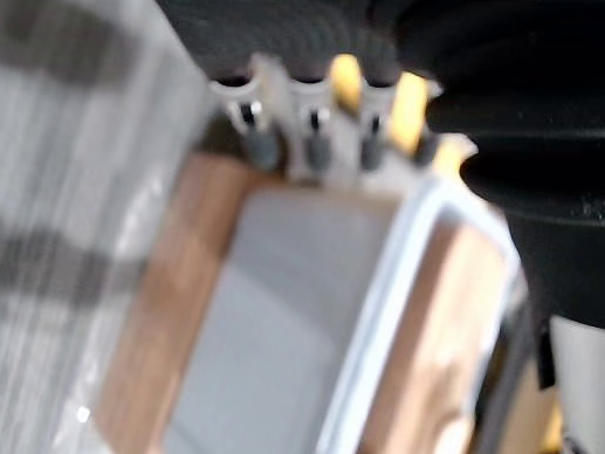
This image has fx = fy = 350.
Question: Measure the straight-line distance from pixel (548,315) to pixel (67,400). (in metres) No need to be exact.
Answer: 0.72 meters

Question: If you measured straight from pixel (29,75) to pixel (323,39) with a ruler, what would you get? (in metres) No need to be exact.
Answer: 0.54 meters

Question: What's the camera depth reading for pixel (67,400)? (in metres) No need to be exact.
Answer: 0.59 meters

Question: nearer the camera? pixel (129,146) or pixel (548,315)
Answer: pixel (548,315)

Question: In terms of distance from the camera, does pixel (29,75) exceed pixel (393,294)? (yes/no)
Answer: yes

Question: Pixel (75,261) or pixel (323,39): which one is farther away from the camera?
Answer: pixel (75,261)

